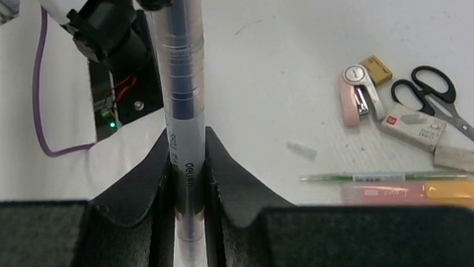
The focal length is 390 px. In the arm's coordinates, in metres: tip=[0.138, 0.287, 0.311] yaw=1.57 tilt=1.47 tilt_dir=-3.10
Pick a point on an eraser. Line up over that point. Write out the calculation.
Eraser: pixel (417, 128)
Spot straight below the gripper: (308, 253)
Error right in the image ≈ 0.127 m
Error up in the image ≈ 0.105 m
Image right, in the arm's axes = (cos(yaw), sin(yaw)) = (cos(1.57), sin(1.57)) = (0.001, 1.000)
Image up, in the arm's axes = (-sin(yaw), cos(yaw)) = (-1.000, 0.001)
Move = error right × image right + error up × image up = 0.127 × (0.001, 1.000) + 0.105 × (-1.000, 0.001) = (-0.105, 0.127) m
New position = tip + move = (0.138, 0.287) + (-0.105, 0.127) = (0.033, 0.414) m
Distance to move = √((-0.105)² + 0.127²) = 0.165 m
Lined up before moving (within 0.02 m)? 0.165 ≥ 0.02, so no
